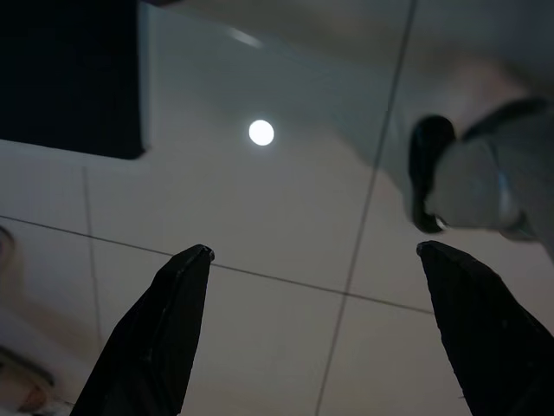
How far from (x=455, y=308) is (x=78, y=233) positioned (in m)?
0.851

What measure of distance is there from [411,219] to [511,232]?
1.193ft

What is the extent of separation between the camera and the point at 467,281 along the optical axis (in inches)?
3.27

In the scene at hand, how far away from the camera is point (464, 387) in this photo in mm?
83

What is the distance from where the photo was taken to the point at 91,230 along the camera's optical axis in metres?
0.763

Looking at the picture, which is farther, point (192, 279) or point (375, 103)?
point (375, 103)

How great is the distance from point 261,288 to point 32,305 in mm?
589

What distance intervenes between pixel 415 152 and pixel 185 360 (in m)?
0.540

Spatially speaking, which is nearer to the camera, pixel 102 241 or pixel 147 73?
pixel 147 73

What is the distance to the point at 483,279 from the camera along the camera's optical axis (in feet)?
0.265

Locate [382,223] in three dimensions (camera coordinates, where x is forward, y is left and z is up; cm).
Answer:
(63.8, -18.4, -3.0)

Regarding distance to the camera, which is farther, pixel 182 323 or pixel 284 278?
pixel 284 278

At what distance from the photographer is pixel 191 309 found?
9.0 cm

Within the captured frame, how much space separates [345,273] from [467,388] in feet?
2.001

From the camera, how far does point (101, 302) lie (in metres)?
0.831

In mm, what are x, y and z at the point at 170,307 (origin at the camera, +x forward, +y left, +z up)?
(76, 24, -22)

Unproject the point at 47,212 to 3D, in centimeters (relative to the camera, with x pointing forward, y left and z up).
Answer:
(77.4, 52.0, -1.3)

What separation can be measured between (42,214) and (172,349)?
0.865 meters

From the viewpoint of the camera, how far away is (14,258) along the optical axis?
83.4cm

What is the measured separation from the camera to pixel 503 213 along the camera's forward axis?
0.789 feet

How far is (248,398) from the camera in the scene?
865 millimetres

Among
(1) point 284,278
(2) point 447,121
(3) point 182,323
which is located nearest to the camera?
(3) point 182,323

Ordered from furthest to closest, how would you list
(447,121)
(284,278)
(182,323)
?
(284,278) → (447,121) → (182,323)
